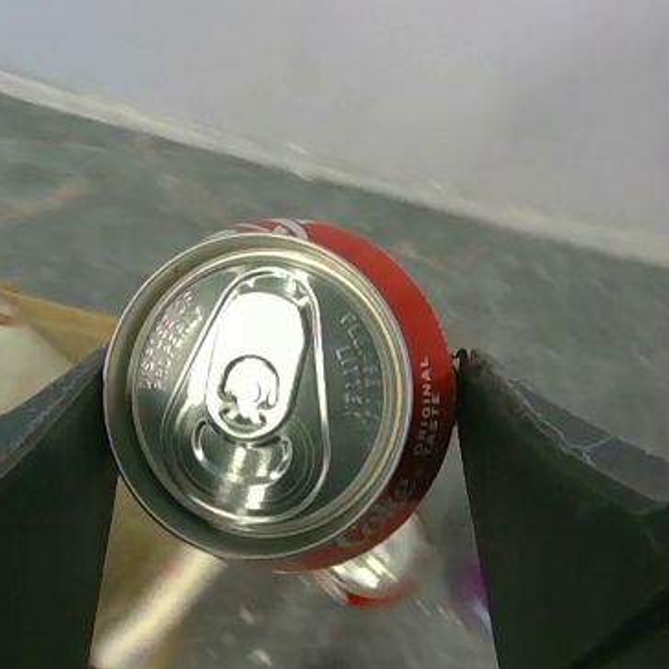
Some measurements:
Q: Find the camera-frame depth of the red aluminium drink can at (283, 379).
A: 114 millimeters.
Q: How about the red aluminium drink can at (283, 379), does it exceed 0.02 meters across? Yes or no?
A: Yes.
